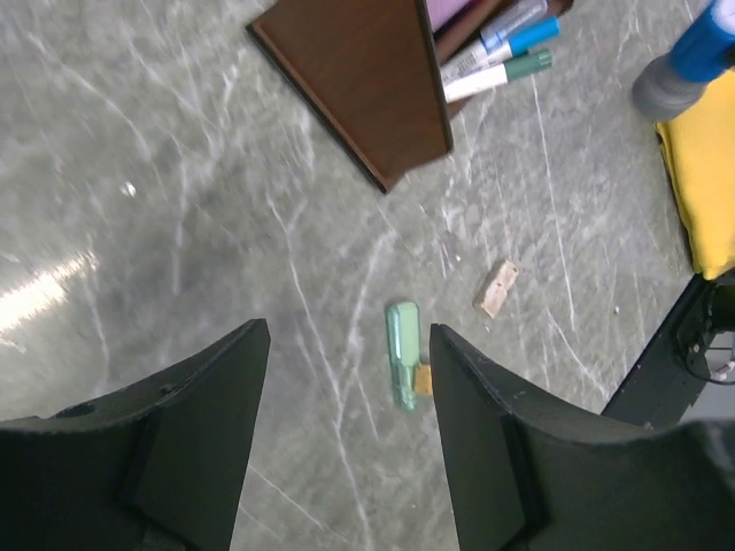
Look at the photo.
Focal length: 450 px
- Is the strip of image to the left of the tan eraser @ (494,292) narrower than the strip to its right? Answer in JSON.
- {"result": "no"}
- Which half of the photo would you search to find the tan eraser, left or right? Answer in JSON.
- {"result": "right"}
